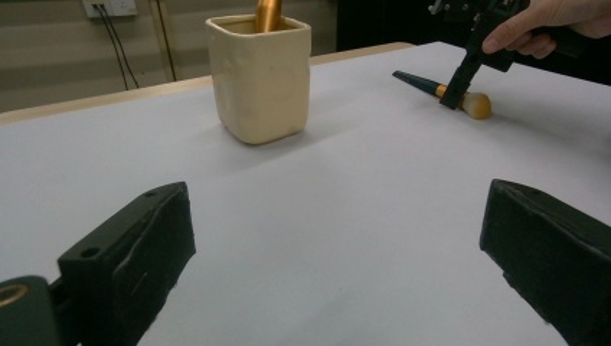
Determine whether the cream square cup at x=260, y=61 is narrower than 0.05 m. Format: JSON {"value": false}
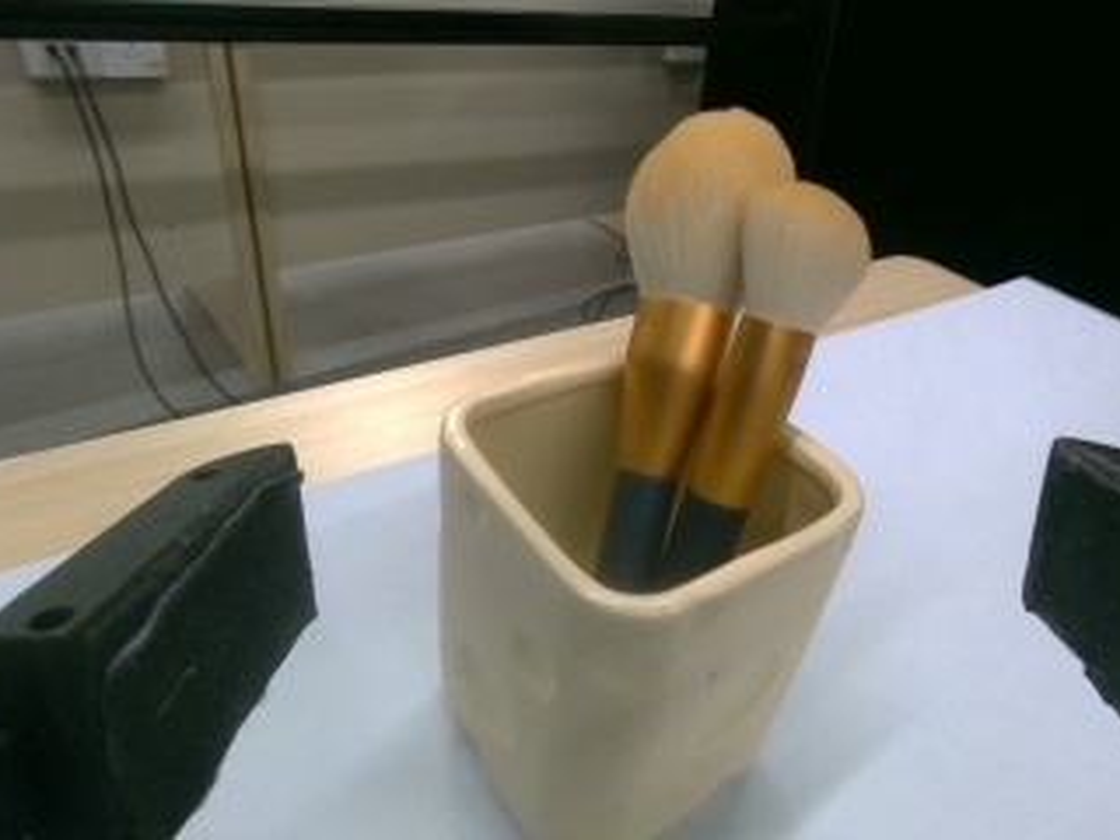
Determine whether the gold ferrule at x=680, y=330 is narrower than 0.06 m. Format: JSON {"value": true}
